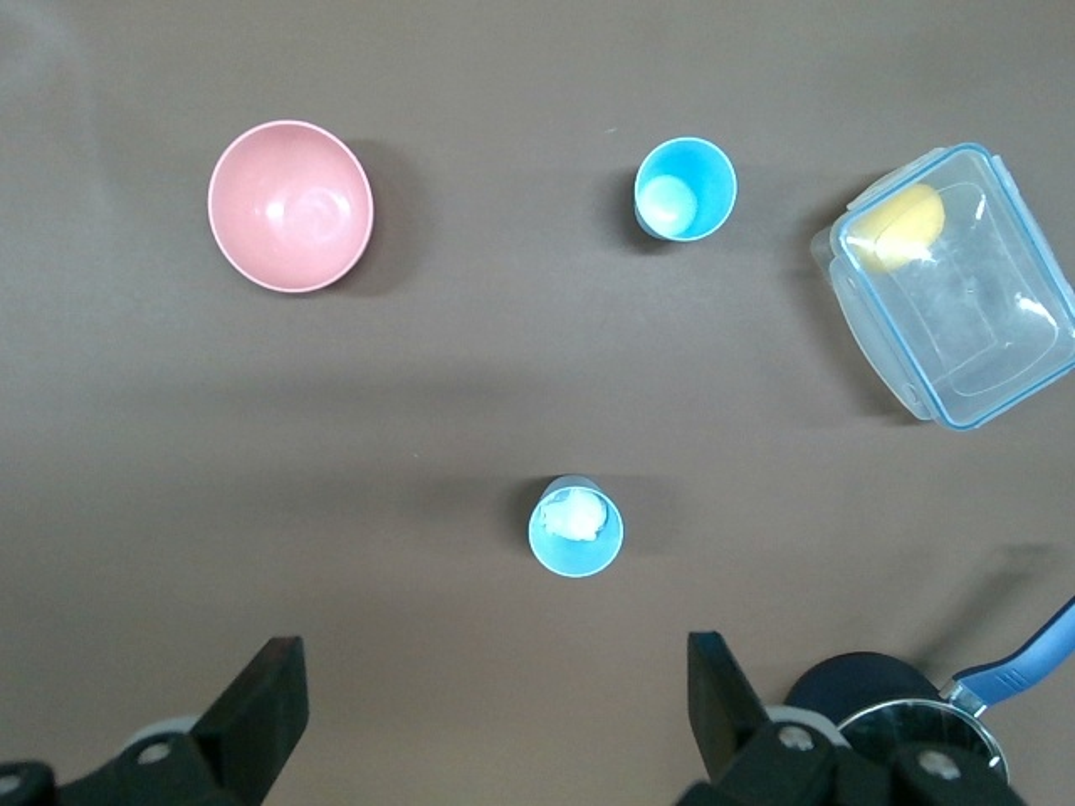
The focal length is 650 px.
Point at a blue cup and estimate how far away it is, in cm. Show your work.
Location: (684, 183)
Opposite edges: (686, 138), (686, 240)
Size in pixels = 240 − 138 = 102 px
Real size ≈ 8.4 cm
Depth = focal length × real size ÷ size in pixels = 650 × 8.4 ÷ 102 = 53.5 cm
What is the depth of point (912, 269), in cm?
51.7
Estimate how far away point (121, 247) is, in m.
0.58
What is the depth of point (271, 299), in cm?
58.5
